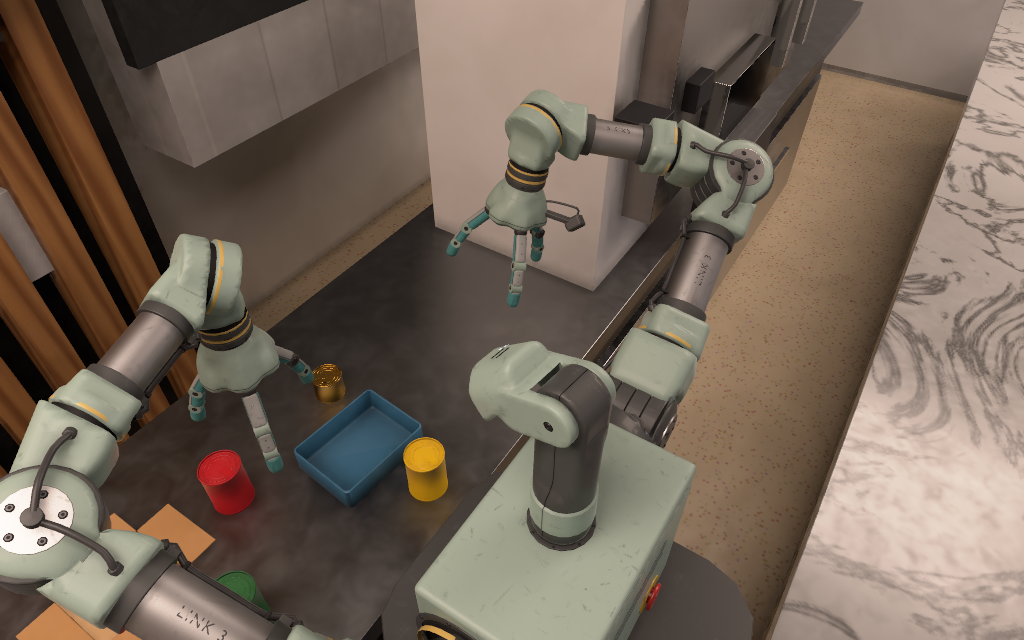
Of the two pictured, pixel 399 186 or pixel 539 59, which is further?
pixel 399 186

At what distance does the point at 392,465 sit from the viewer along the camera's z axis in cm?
118.6

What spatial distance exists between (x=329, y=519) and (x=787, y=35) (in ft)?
5.101

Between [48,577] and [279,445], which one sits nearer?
[48,577]

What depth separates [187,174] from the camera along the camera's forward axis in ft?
7.832

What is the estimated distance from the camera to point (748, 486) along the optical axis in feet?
7.472

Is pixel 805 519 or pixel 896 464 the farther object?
pixel 805 519

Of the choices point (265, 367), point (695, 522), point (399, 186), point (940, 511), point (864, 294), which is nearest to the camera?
point (265, 367)

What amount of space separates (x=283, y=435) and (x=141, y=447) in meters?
0.251

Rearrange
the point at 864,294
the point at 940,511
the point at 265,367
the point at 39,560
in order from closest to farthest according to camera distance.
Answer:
the point at 39,560 → the point at 265,367 → the point at 940,511 → the point at 864,294

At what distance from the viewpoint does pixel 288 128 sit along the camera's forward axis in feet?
8.828

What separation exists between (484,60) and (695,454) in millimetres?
1576

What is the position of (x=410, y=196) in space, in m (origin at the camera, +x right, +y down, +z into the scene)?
(-0.520, -0.632, 3.507)

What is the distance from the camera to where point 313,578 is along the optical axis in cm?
106.0

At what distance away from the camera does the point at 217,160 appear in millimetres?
2469

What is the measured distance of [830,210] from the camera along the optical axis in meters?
3.430

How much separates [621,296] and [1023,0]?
110.10 inches

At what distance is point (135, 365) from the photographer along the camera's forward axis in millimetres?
640

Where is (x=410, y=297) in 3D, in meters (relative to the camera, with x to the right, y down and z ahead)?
(-0.227, -0.050, 1.530)

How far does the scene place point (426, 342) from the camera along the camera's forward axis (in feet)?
4.687

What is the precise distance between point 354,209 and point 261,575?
236.4 cm

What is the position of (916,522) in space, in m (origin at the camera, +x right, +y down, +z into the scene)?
(0.689, 0.345, 1.166)

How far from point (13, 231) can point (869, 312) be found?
2.954 metres
